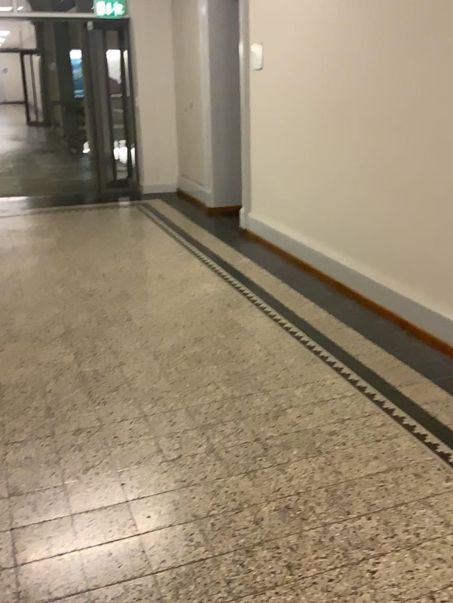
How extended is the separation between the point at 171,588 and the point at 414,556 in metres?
0.77

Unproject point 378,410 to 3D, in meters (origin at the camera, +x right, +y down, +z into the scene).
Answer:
(0.69, 0.49, 3.11)

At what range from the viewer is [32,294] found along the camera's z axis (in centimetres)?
478

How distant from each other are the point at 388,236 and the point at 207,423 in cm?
192

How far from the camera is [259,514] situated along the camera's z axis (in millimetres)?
2444

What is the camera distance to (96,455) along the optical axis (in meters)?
2.83

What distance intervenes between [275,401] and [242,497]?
769 millimetres

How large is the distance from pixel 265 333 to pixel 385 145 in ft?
4.57

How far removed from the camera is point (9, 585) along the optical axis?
2.17 m

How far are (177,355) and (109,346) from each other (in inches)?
16.5

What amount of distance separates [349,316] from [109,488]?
82.5 inches

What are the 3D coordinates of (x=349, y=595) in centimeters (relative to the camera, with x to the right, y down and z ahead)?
(36, 87, 207)

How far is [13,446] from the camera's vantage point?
2.92 metres

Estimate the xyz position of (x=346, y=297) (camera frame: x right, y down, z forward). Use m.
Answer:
(0.81, -0.03, 4.61)

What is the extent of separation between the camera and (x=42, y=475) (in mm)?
2710

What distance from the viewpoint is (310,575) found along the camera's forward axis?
2.15 metres

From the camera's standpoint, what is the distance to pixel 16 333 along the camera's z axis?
13.5 ft

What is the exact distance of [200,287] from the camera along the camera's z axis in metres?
4.85
